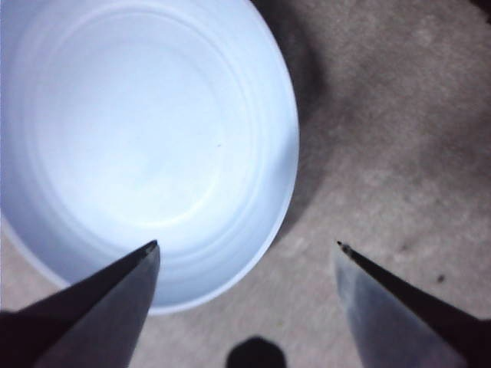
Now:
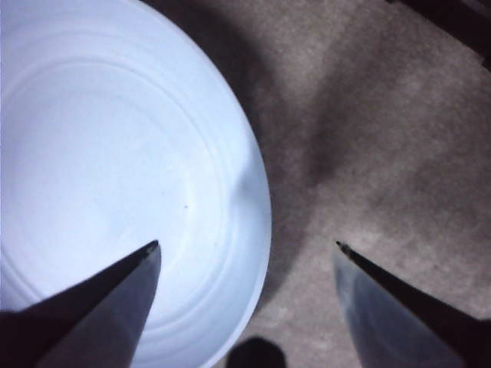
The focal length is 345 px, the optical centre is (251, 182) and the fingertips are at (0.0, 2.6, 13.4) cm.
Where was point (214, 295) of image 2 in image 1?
[238, 226]
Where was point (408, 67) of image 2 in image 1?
[422, 22]
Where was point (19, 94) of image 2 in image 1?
[75, 40]
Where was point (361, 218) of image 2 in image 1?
[374, 157]
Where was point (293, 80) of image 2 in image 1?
[322, 32]
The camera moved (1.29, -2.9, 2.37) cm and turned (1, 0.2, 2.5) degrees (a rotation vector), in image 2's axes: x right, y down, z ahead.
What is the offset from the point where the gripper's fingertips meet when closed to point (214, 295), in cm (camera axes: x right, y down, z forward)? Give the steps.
Same point in image 1: (238, 226)
Lens distortion: small
Without the rotation = (238, 226) rotated by (-1, -0.2, -2.5) degrees = (239, 233)
Disparity in y = 233 − 295 = -62 px
Pixels from centre = 233 − 182 = 51 px
Depth = (focal length × move down − pixels from centre × move ahead) ÷ disparity = (345 × (-2.9) − 51 × 2.37) ÷ (-62) = (-1000.5 − 120.87) ÷ (-62) = -1121.37 ÷ (-62) = 18.1 cm
Right of the camera = (x − centre x) × depth ÷ focal length = (214 − 251) × 18.1 ÷ 345 = -1.9 cm
Down from the camera = (y − centre y) × depth ÷ focal length = (295 − 182) × 18.1 ÷ 345 = 5.9 cm
Offset = (right, down, depth) − fingertips = (-1.9, 5.9, 18.1) − (0.0, 2.6, 13.4) = (-1.9, 3.3, 4.7) cm
If I closed now, would that point be between the fingertips? no
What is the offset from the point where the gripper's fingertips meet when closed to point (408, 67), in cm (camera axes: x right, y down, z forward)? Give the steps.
Same point in image 1: (422, 22)
Lens distortion: small
Without the rotation = (422, 22) rotated by (-1, -0.2, -2.5) degrees = (412, 22)
Disparity in y = 22 − 67 = -45 px
Pixels from centre = 22 − 182 = -160 px
Depth = (focal length × move down − pixels from centre × move ahead) ÷ disparity = (345 × (-2.9) − (-160) × 2.37) ÷ (-45) = (-1000.5 − (-379.2)) ÷ (-45) = -621.3 ÷ (-45) = 13.8 cm
Right of the camera = (x − centre x) × depth ÷ focal length = (408 − 251) × 13.8 ÷ 345 = 6.3 cm
Down from the camera = (y − centre y) × depth ÷ focal length = (67 − 182) × 13.8 ÷ 345 = -4.6 cm
Offset = (right, down, depth) − fingertips = (6.3, -4.6, 13.8) − (0.0, 2.6, 13.4) = (6.3, -7.2, 0.4) cm
If I closed now, would that point be between the fingertips? no
